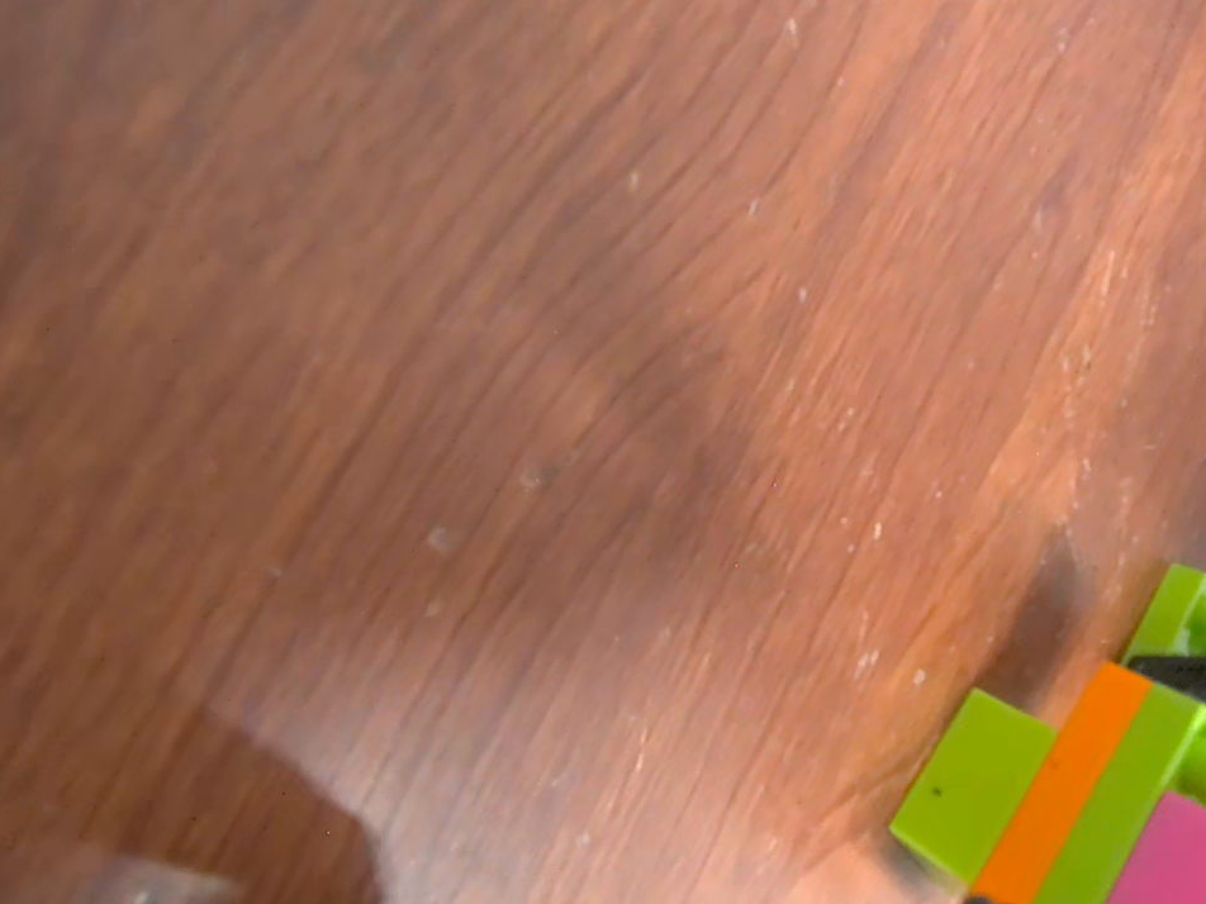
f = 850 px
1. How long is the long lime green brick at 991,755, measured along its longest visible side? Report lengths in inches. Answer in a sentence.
The true length of the long lime green brick at 991,755, not its pixel size, is 1.3 in.
